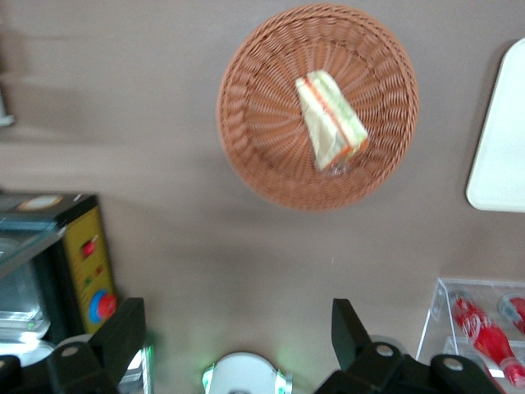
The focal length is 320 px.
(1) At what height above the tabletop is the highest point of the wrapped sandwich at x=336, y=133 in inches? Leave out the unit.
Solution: 5.1
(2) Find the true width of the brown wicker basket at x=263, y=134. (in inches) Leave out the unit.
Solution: 11.6
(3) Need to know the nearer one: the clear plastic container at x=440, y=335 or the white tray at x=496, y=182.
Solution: white tray
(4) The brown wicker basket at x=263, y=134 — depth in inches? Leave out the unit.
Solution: 20.8
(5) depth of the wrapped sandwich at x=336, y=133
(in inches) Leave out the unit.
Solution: 16.3
